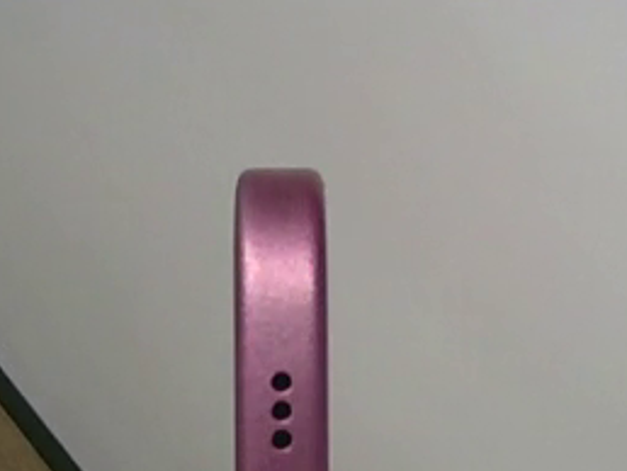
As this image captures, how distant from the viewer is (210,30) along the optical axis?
1.967ft

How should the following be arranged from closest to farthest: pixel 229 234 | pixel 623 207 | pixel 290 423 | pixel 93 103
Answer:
pixel 290 423 < pixel 623 207 < pixel 229 234 < pixel 93 103

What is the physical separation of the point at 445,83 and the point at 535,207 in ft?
0.276

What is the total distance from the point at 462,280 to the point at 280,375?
0.461m

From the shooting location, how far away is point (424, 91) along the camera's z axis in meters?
0.536

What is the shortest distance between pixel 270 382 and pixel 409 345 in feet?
1.571

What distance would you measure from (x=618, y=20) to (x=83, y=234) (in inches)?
14.75

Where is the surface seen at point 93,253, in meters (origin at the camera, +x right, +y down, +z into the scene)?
(-0.154, 0.013, 0.661)

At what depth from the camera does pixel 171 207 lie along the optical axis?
0.625 metres

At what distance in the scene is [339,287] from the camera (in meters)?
0.571

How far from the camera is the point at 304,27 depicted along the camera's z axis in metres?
0.568

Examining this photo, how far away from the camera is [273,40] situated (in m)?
0.578

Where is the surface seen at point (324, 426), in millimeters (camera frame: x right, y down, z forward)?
(1, 16, 81)

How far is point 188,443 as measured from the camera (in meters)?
0.635

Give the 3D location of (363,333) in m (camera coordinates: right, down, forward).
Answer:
(0.029, 0.059, 0.565)

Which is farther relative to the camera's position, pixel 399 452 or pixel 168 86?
pixel 168 86

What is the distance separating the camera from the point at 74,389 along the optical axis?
68.1cm

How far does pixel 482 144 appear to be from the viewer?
1.714 feet

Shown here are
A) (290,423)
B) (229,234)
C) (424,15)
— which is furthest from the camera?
(229,234)

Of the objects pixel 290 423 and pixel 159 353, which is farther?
pixel 159 353

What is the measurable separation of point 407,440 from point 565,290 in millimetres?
131

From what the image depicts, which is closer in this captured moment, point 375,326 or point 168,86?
point 375,326

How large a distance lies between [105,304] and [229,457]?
0.458 ft
